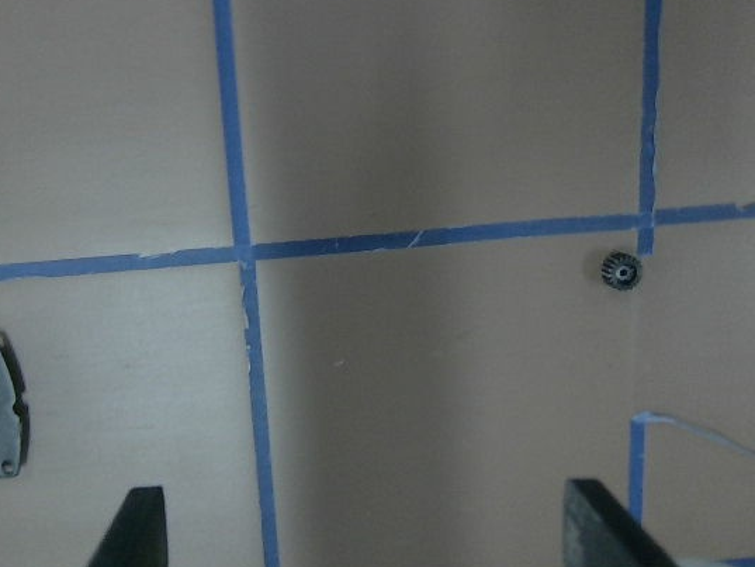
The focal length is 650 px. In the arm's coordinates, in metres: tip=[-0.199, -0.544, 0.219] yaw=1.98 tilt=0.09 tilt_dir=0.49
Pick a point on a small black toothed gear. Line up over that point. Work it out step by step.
Small black toothed gear: at (622, 268)
Where the gripper would land: (326, 281)
Offset right in the image ≈ 0.178 m
Offset up in the image ≈ 0.008 m
Image right, in the arm's axes = (cos(yaw), sin(yaw)) = (cos(1.98), sin(1.98)) = (-0.398, 0.917)
Image up, in the arm's axes = (-sin(yaw), cos(yaw)) = (-0.917, -0.398)
Move = offset right * image right + offset up * image up = 0.178 * (-0.398, 0.917) + 0.008 * (-0.917, -0.398) = (-0.078, 0.160) m
Goal = tip + move = (-0.199, -0.544) + (-0.078, 0.160) = (-0.277, -0.384) m
Distance to move = sqrt((-0.078)^2 + 0.160^2) = 0.178 m
Lined up to begin with (within 0.02 m)? 0.178 >= 0.02, so no
